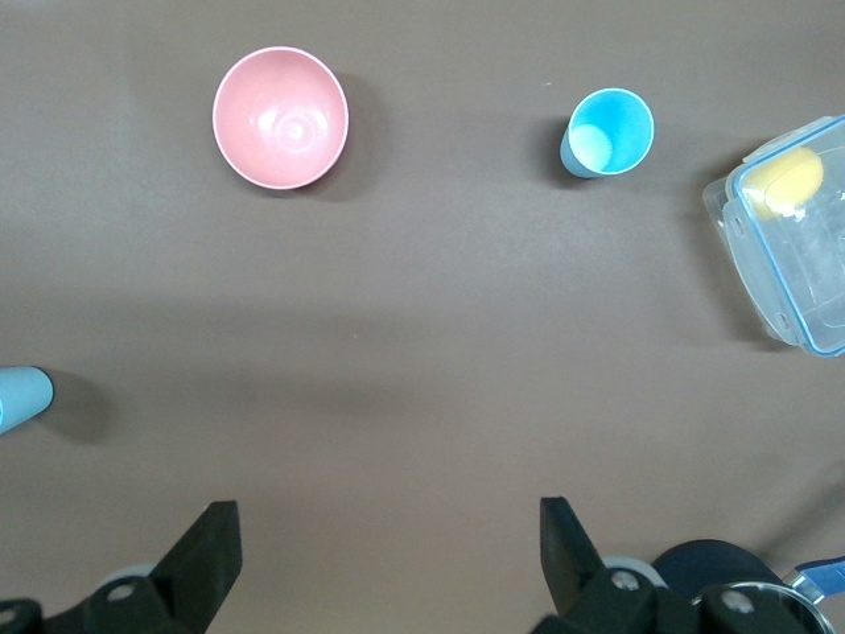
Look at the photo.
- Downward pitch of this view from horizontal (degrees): 83 deg
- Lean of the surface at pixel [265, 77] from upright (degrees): 46 deg
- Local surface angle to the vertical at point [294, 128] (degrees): 87 deg
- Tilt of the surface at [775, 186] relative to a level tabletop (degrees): 9 deg
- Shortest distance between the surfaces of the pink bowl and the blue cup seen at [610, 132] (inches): 8.1 inches
